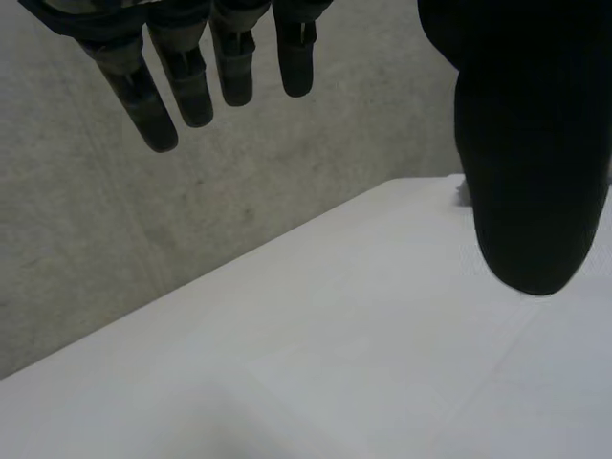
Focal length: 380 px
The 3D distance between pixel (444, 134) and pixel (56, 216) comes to 1041 mm.
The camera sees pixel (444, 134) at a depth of 1162 mm.
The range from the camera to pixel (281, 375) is 372 mm.
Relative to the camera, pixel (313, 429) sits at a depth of 299 mm.
